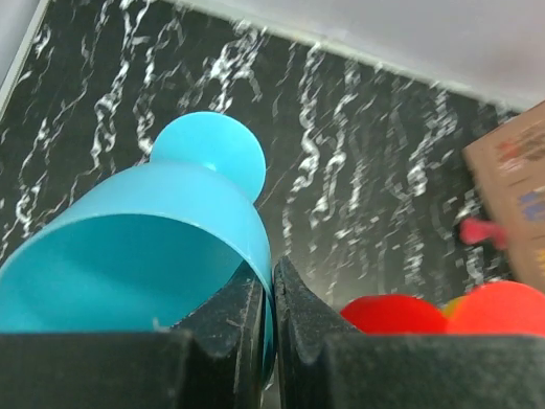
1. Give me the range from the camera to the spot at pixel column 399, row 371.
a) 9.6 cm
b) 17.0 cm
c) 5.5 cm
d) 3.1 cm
d
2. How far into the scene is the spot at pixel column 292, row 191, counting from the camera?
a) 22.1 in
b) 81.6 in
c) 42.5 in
a
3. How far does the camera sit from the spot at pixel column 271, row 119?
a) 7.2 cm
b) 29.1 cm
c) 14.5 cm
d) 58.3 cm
d
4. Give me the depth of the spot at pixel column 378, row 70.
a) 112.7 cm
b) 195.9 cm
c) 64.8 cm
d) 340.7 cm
c
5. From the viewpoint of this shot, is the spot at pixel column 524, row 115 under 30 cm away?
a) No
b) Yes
a
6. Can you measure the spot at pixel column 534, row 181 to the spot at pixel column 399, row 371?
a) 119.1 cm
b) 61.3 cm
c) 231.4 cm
b
